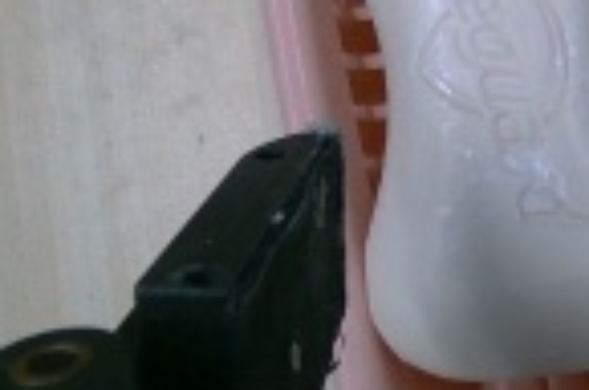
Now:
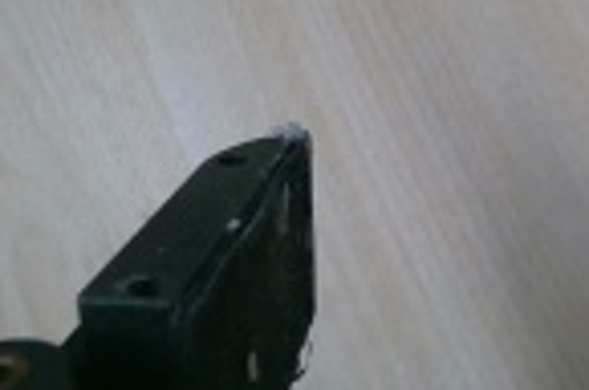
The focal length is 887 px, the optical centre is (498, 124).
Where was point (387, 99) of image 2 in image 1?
out of view
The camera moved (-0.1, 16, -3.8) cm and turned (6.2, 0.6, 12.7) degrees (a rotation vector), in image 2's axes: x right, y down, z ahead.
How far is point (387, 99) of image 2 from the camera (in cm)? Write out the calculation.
Match in image 1: out of view, so can't triangulate
Depth by eye ≈ 17.8 cm
